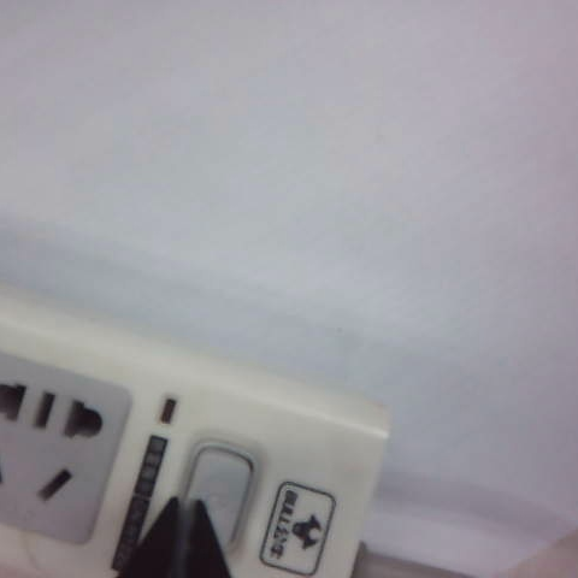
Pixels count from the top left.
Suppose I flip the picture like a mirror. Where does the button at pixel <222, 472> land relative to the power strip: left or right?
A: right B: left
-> B
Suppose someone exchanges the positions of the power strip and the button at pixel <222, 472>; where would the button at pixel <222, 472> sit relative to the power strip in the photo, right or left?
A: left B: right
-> A
